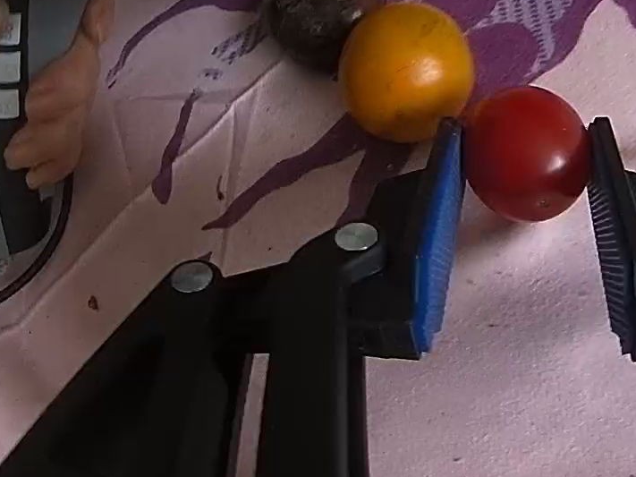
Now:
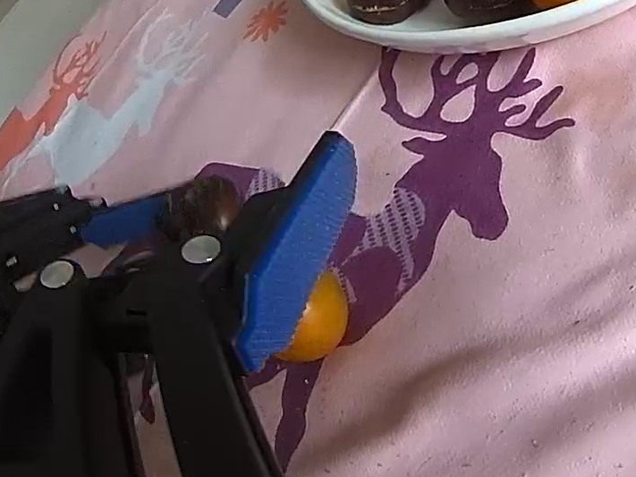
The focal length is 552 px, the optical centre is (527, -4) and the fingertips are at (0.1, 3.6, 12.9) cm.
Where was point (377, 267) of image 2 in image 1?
[507, 43]
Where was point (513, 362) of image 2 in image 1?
out of view
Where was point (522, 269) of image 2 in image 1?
out of view
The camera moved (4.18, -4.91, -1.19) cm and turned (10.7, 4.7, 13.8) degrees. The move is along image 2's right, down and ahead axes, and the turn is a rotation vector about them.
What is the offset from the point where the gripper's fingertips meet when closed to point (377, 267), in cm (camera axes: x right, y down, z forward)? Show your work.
Same point in image 1: (507, 43)
Lens distortion: too large to triangulate
Depth ≈ 17.7 cm
Right of the camera ≈ -5.4 cm
Down from the camera ≈ 9.8 cm
Offset = (right, down, depth) − fingertips = (-5.4, 9.8, 17.7) − (0.1, 3.6, 12.9) = (-5.5, 6.2, 4.8) cm
Would the fingertips close on that exact spot? no
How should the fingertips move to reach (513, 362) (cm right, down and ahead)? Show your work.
Same point in image 1: out of view, so can't triangulate
Depth ≈ 13.9 cm
Right of the camera ≈ -0.4 cm
Down from the camera ≈ 11.0 cm
Offset = (right, down, depth) − fingertips = (-0.4, 11.0, 13.9) − (0.1, 3.6, 12.9) = (-0.5, 7.4, 1.0) cm
Would the fingertips close on that exact spot? no
